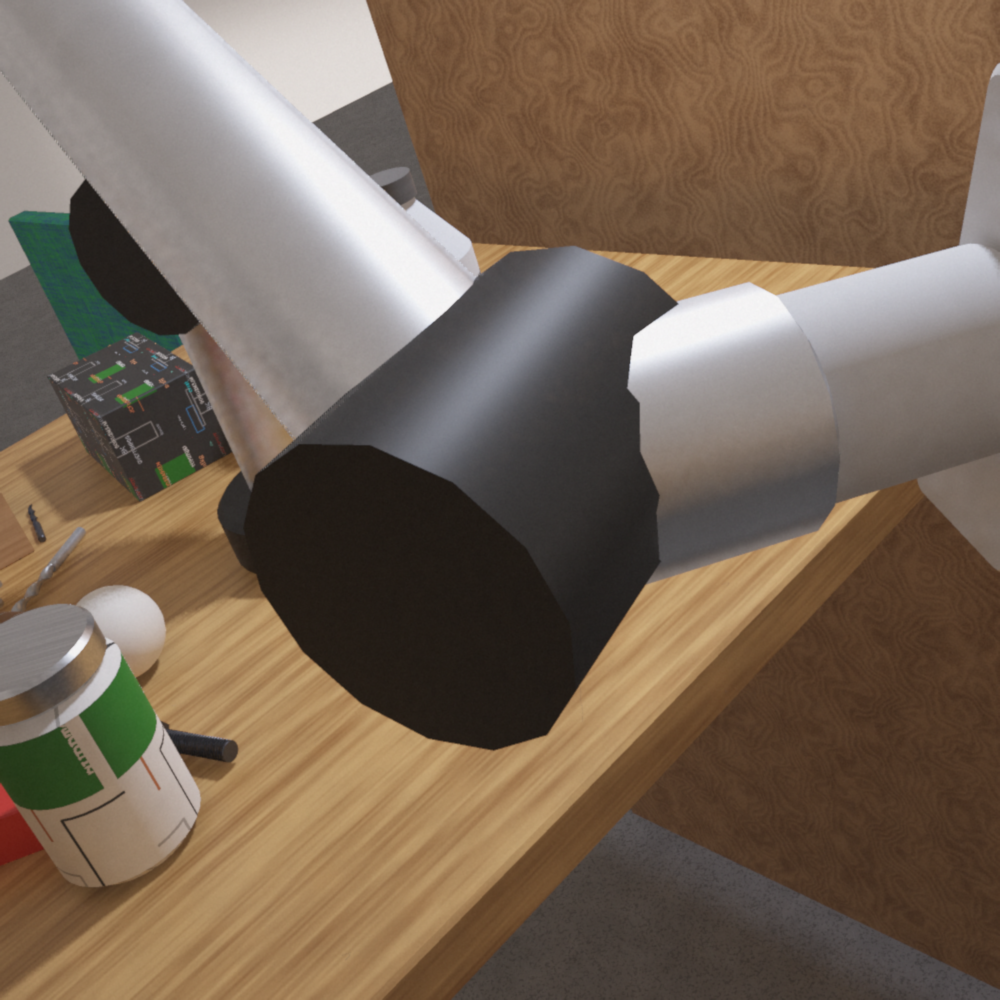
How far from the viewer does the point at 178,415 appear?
2.603 feet

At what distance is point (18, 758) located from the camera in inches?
17.95

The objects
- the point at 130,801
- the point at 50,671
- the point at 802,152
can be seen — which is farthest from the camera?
the point at 802,152

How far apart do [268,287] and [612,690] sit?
10.38 inches

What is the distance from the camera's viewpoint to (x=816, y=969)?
4.418ft

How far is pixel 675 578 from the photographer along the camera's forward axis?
562 millimetres

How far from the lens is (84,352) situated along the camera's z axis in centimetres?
212.6

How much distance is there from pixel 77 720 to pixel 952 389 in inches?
12.91

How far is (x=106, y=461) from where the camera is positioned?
0.831 m

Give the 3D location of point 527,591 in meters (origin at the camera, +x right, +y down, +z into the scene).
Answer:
(0.005, 0.018, 0.239)

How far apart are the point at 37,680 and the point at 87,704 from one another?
21 mm

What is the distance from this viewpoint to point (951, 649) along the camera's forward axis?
1046 mm

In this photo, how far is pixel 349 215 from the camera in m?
0.311

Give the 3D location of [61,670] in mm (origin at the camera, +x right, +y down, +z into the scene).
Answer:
(-159, 62, 452)

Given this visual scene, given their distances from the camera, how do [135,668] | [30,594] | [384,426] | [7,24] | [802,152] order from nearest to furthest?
[384,426] < [7,24] < [135,668] < [30,594] < [802,152]

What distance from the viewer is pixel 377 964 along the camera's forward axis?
425 millimetres

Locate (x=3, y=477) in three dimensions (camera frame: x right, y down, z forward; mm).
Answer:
(-360, -16, 902)

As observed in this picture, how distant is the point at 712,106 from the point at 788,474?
27.54 inches

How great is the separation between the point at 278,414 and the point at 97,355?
60.8cm

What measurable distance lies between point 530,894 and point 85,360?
56.3cm

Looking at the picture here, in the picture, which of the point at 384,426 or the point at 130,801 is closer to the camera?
the point at 384,426

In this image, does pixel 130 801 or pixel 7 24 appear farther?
pixel 130 801

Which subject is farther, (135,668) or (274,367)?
(135,668)
